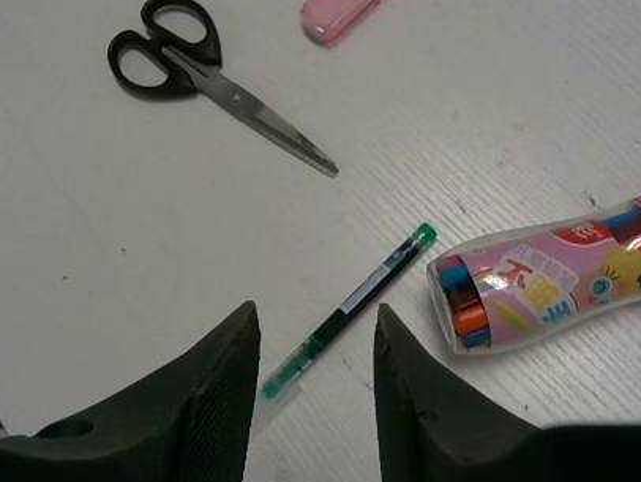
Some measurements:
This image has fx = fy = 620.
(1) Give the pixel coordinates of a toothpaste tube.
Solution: I can't answer that: there isn't a toothpaste tube in the photo.
(2) What's the distance from my viewpoint to the black-handled scissors at 209,75? A rough figure will do.
Solution: Close to 14 inches.
(3) Between the surface at 270,48 and the surface at 626,383, which is further from where the shot was taken?
Solution: the surface at 270,48
(4) At which pixel can you see the thin green pen, and how far away, in inches?
Solution: 349,307, 12 inches
